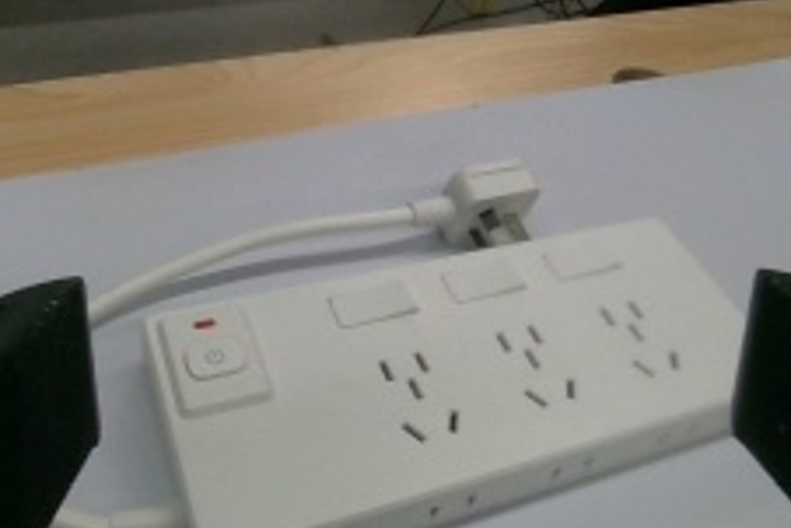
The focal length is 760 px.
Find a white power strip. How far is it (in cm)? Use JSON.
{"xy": [400, 396], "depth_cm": 24.0}
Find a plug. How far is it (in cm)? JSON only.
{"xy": [491, 190], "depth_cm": 30.1}
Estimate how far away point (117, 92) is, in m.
0.40
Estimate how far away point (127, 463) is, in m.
0.24
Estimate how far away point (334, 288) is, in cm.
26.7
